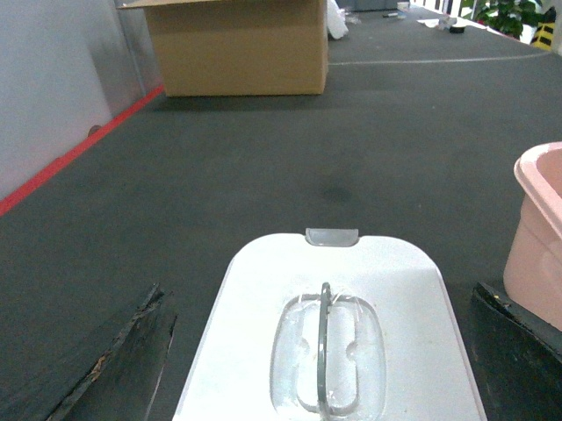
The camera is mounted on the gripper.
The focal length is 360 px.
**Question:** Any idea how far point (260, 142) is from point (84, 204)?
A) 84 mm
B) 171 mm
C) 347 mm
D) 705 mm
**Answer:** C

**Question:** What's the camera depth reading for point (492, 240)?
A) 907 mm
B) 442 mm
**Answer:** B

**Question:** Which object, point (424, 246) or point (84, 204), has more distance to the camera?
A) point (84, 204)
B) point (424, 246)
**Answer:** A

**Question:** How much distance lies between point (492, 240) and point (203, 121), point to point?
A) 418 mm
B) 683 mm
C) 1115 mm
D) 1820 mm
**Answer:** B

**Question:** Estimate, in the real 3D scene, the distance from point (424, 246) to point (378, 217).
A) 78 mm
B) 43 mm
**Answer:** A

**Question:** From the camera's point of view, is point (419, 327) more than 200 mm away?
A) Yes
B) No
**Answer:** A

